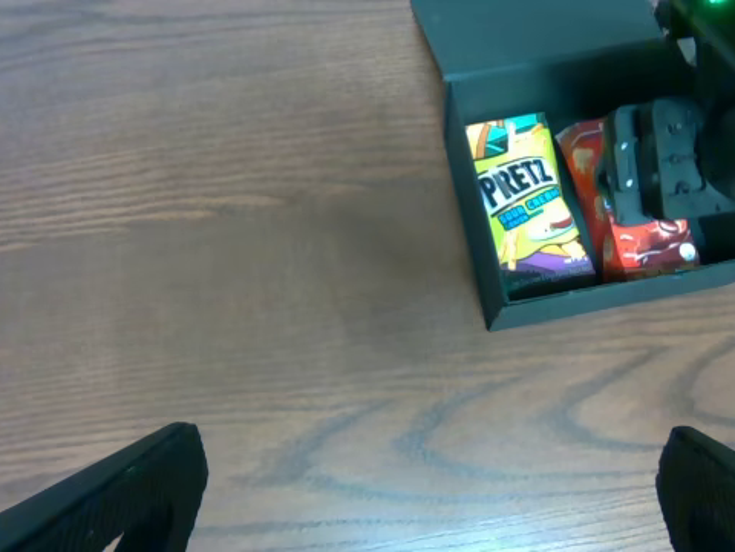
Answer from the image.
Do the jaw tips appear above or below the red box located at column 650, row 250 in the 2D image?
below

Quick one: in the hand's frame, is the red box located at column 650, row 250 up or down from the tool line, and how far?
down by 7.0 centimeters

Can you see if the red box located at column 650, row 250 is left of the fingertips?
no

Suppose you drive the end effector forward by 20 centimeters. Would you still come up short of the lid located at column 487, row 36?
yes

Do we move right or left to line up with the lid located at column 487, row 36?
right

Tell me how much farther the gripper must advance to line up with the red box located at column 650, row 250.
~26.2 centimeters

